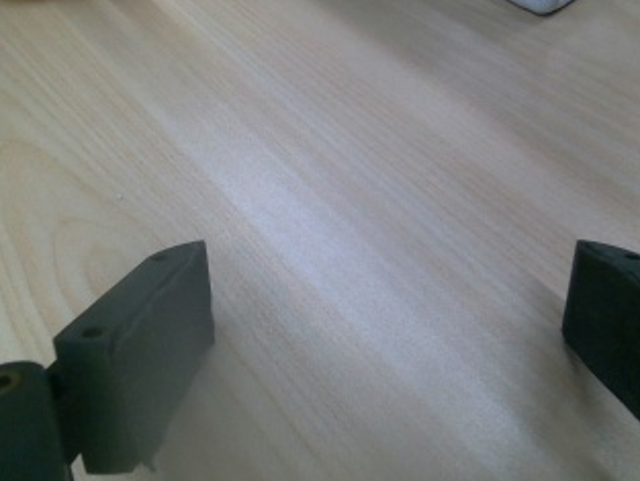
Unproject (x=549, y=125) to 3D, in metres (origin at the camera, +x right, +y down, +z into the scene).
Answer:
(0.068, -0.034, 0.127)

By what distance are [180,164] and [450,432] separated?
0.321 feet

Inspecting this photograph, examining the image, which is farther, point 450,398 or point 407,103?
point 407,103

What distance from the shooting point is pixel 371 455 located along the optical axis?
89 mm

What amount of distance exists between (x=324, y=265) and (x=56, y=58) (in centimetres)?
12.0

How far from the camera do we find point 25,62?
15.3cm

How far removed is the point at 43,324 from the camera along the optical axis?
0.11 m

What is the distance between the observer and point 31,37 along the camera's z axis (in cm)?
16.0

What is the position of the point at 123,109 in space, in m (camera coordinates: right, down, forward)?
(-0.060, -0.040, 0.140)

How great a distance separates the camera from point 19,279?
0.11 metres

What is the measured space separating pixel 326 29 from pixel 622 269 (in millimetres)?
123

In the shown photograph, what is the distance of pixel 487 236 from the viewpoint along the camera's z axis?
4.38 inches

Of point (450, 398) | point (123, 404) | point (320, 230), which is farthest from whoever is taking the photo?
point (320, 230)

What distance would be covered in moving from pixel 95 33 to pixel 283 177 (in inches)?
3.70

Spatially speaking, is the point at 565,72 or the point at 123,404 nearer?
the point at 123,404

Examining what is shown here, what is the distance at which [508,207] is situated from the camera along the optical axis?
11.5 cm

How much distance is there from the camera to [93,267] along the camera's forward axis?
11.4 centimetres

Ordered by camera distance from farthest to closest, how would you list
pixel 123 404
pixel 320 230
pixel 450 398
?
1. pixel 320 230
2. pixel 450 398
3. pixel 123 404

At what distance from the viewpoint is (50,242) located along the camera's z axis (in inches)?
4.65

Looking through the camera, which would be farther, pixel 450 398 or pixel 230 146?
pixel 230 146

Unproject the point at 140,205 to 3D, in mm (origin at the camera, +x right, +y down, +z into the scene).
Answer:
(-48, -9, 122)

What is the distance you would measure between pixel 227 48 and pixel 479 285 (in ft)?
0.37
